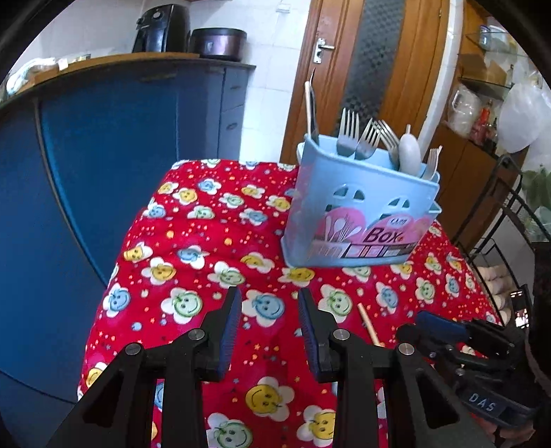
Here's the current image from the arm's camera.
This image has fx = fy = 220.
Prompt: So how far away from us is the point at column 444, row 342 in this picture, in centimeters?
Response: 10

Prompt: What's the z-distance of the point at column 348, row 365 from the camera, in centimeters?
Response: 6

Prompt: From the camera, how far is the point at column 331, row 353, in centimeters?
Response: 7

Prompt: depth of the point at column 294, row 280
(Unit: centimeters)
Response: 22

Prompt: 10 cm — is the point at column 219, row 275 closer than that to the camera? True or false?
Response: False

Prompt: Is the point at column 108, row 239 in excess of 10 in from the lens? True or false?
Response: True

